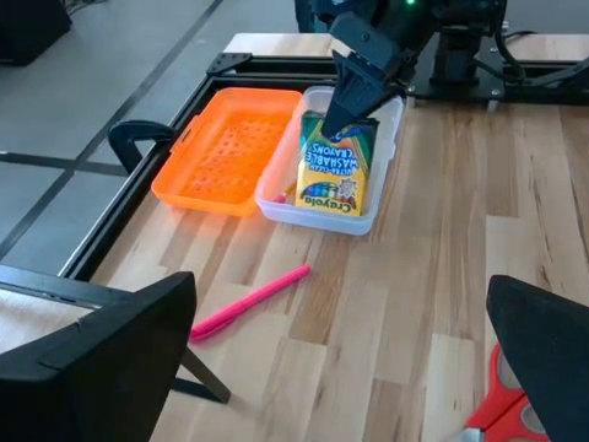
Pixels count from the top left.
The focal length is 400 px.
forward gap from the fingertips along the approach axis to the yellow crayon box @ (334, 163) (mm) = 319
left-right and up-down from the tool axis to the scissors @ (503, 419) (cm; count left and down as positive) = -13.0, 18.0
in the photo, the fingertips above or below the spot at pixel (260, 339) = above
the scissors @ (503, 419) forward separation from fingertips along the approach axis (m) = 0.130
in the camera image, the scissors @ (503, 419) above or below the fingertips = below
